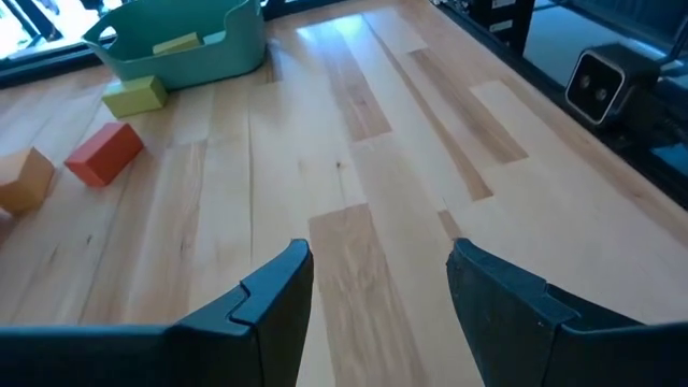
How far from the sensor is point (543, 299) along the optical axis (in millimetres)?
67

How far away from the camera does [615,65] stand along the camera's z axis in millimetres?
242

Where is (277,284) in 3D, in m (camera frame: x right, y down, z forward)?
(-0.015, 0.018, 0.074)

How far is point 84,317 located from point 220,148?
179mm

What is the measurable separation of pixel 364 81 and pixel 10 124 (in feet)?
1.568

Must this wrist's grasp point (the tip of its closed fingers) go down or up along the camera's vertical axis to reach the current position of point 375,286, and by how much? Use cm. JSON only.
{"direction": "down", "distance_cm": 3.7}

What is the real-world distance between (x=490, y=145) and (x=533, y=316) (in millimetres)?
246

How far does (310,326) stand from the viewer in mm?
206

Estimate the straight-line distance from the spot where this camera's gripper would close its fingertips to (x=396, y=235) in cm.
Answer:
13.3

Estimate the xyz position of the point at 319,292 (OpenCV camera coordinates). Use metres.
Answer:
(-0.017, 0.061, 0.220)

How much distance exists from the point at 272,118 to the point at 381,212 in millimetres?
177

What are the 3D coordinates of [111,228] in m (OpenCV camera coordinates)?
(-0.200, 0.027, 0.292)

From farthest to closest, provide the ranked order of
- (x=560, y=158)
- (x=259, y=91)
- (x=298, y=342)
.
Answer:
(x=259, y=91), (x=560, y=158), (x=298, y=342)

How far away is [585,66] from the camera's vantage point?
26.5 cm

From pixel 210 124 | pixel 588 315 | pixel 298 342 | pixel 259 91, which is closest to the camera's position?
pixel 588 315

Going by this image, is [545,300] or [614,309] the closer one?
[545,300]

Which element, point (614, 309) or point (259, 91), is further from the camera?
point (259, 91)

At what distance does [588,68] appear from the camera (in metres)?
0.262

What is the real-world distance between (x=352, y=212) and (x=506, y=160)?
0.128 meters

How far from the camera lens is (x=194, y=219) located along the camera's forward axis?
0.929 feet

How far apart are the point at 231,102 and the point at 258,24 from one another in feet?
0.356

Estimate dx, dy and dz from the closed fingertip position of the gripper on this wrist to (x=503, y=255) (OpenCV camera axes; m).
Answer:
(0.088, 0.018, 0.108)

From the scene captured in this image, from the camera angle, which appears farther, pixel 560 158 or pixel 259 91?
pixel 259 91

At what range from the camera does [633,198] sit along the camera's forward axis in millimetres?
230

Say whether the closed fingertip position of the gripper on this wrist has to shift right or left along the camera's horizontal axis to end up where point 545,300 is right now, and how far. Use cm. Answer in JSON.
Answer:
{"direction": "right", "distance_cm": 2.8}

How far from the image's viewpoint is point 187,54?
0.408 m

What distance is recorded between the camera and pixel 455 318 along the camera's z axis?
0.196 m
